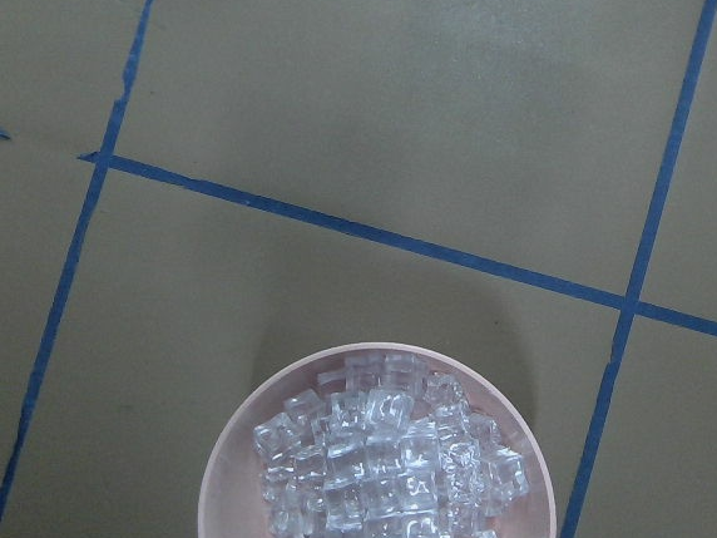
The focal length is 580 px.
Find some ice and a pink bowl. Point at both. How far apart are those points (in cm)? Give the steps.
Ice: at (389, 409), depth ≈ 35.9 cm
Pink bowl: at (232, 521), depth ≈ 35.6 cm
Gap in the image plane ≈ 11.8 cm
Depth gap = 35.9 - 35.6 = 0.3 cm
Straight-line distance = √(gap in the image plane² + depth gap²) = √(11.8² + 0.3²) = 11.8 cm
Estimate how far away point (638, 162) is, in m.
0.427
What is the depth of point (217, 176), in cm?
43.2
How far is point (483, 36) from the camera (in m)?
0.432
